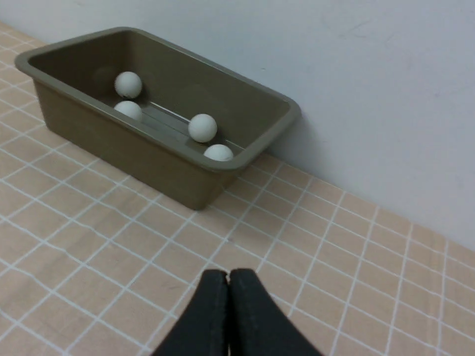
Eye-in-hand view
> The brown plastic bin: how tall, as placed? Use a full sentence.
The brown plastic bin rises 9 centimeters from the floor.
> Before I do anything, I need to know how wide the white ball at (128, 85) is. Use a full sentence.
Measured across, the white ball at (128, 85) comes to 4 centimeters.
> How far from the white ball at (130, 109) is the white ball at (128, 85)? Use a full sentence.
distance from the white ball at (128, 85) to the white ball at (130, 109) is roughly 6 centimeters
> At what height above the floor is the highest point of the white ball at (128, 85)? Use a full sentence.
Measured up from the floor, the highest point of the white ball at (128, 85) is at 4 centimeters.
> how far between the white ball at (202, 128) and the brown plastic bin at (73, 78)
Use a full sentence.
The distance of the white ball at (202, 128) from the brown plastic bin at (73, 78) is about 18 centimeters.
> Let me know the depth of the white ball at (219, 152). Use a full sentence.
The depth of the white ball at (219, 152) is 56 centimeters.
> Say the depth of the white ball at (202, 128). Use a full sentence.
Relative to the camera, the white ball at (202, 128) sits at a depth of 62 centimeters.
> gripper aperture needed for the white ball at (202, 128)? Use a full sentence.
The white ball at (202, 128) is roughly 4 centimeters across.
